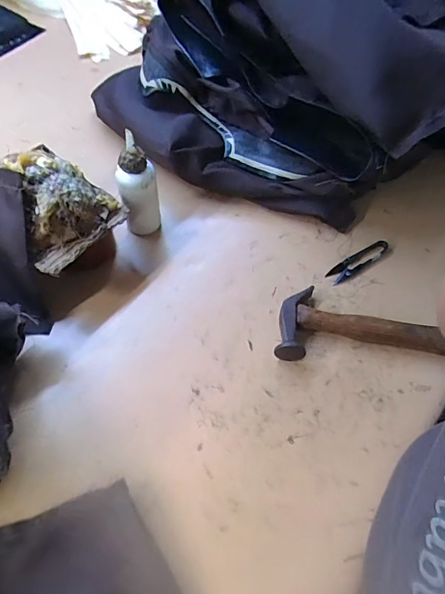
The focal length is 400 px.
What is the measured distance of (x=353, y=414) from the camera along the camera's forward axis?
0.429 meters

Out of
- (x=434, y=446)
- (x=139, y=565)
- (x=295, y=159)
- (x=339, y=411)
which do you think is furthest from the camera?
(x=295, y=159)

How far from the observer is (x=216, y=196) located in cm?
55.7

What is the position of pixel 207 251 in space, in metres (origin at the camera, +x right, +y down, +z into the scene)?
(-0.020, -0.059, 0.520)

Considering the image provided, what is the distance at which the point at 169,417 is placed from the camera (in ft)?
1.362

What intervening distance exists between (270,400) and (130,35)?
0.707 m

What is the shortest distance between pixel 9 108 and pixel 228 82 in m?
0.383

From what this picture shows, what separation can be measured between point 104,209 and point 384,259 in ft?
1.179

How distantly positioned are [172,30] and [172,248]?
0.331 meters

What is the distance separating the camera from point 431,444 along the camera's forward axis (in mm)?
315

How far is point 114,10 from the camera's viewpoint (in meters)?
0.745

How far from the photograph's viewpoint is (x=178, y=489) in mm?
376

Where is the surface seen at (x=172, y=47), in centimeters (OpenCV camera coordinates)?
(-7.0, -34.8, 55.3)

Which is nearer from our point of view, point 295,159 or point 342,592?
point 342,592

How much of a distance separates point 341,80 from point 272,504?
50.4cm

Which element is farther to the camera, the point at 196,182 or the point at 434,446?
the point at 196,182

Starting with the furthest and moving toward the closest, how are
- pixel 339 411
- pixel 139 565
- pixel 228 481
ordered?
pixel 339 411 > pixel 228 481 > pixel 139 565

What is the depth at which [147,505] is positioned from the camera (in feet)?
1.188

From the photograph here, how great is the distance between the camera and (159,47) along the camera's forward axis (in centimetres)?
54.6

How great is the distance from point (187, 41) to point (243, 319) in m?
0.433

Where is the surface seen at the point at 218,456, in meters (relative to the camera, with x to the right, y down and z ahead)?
(-0.004, 0.159, 0.397)

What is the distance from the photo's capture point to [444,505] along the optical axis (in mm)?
258
